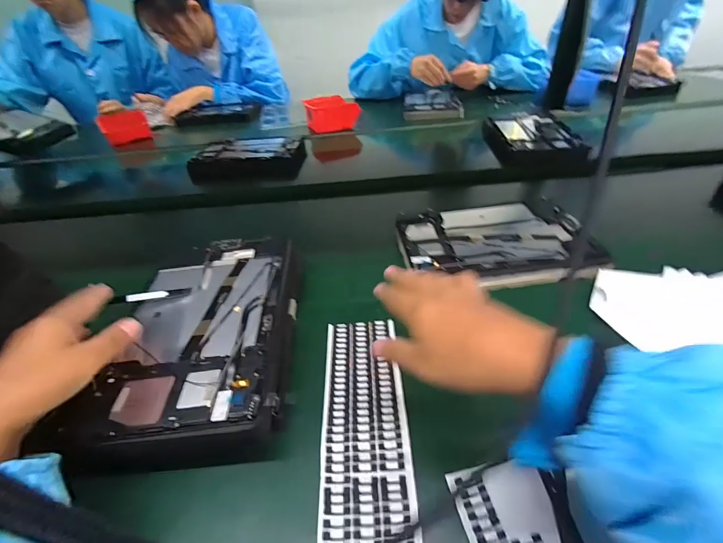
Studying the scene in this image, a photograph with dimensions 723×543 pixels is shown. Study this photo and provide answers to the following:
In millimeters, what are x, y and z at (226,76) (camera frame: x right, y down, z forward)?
(-465, -672, 1181)

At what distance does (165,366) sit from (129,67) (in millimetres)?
1374

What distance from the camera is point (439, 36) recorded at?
1030 millimetres

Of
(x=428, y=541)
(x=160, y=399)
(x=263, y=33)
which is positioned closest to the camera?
(x=428, y=541)

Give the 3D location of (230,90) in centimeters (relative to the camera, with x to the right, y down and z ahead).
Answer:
(-43.3, -59.7, 113.1)

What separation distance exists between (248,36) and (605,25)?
1.13m

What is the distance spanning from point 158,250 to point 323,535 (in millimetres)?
762

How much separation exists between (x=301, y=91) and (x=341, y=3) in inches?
17.93

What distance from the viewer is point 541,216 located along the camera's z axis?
19.21 inches

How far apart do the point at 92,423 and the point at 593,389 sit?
12.80 inches

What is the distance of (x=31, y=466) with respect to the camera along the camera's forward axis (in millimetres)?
197

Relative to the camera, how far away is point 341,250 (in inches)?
37.46

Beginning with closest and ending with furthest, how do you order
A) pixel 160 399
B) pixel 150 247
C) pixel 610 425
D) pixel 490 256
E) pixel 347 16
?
pixel 610 425 < pixel 160 399 < pixel 490 256 < pixel 150 247 < pixel 347 16

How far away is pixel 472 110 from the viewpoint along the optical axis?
3.303ft

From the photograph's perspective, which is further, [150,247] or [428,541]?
[150,247]

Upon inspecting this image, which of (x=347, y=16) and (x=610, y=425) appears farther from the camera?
(x=347, y=16)

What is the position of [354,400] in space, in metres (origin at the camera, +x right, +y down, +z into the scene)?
(-0.006, 0.115, 0.305)

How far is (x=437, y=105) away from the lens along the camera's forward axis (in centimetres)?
96.5

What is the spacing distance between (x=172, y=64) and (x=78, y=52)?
275 millimetres

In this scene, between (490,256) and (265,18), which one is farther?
(265,18)

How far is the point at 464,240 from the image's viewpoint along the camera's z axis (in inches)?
18.06

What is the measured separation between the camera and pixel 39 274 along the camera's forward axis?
0.29 m

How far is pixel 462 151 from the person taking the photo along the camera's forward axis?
126.7 centimetres
